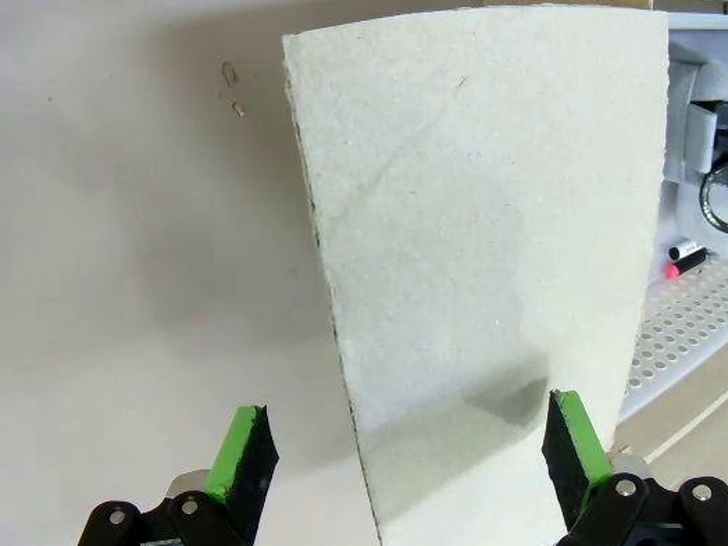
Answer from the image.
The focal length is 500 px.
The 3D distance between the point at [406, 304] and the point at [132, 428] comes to 19 centimeters.
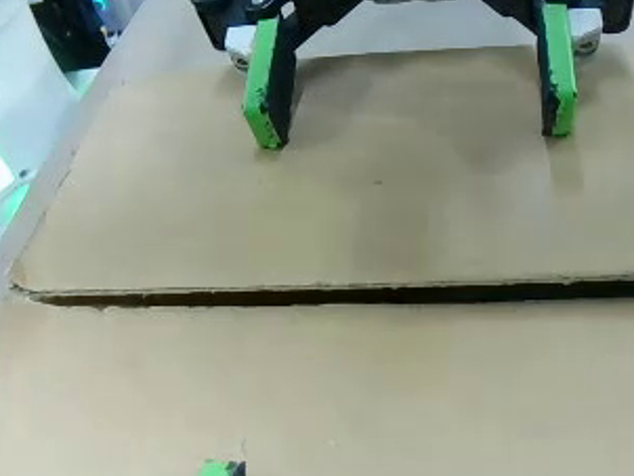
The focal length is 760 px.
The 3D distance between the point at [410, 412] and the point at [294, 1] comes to 15 centimeters.
